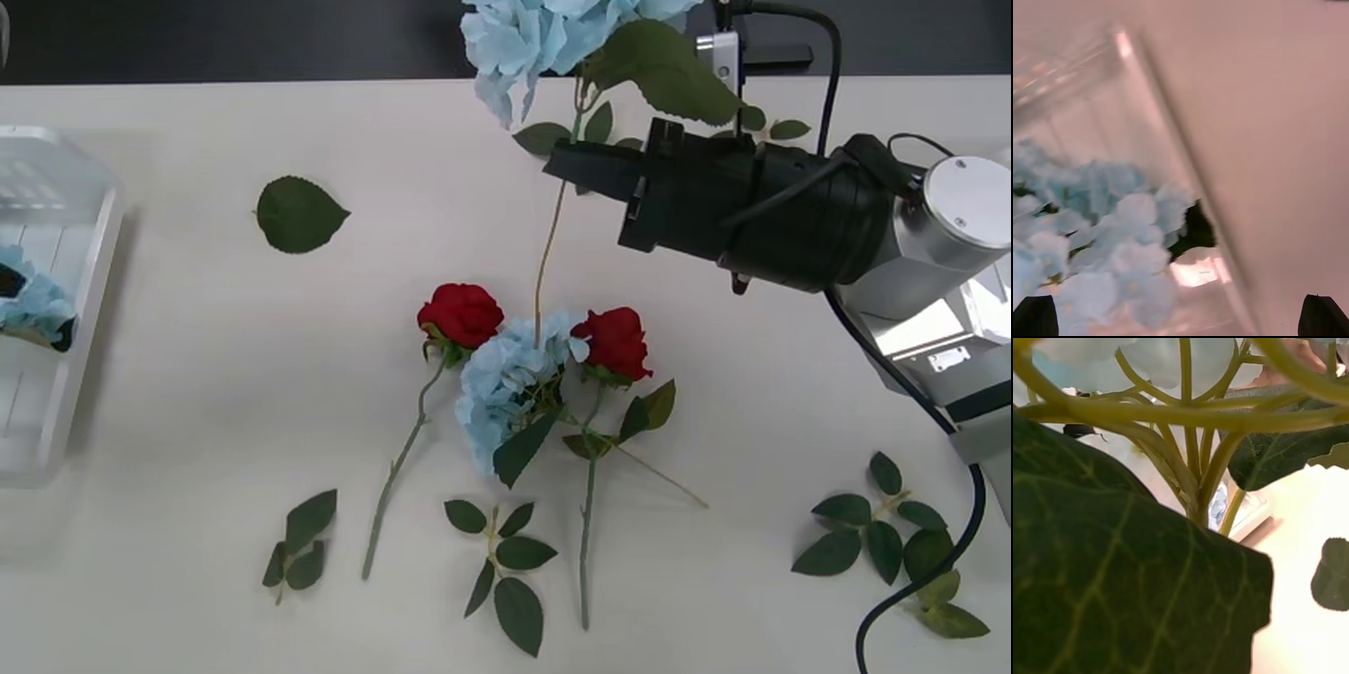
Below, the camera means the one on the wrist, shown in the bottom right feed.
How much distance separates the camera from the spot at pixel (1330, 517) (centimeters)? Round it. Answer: 57 centimeters
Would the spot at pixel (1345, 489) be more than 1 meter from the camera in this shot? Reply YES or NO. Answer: NO
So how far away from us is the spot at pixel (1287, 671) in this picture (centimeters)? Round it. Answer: 43 centimeters
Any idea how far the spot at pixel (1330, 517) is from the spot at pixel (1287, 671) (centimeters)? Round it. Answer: 25 centimeters
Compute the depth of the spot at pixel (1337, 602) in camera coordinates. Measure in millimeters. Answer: 443 millimeters
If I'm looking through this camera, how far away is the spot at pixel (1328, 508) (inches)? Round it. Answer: 23 inches
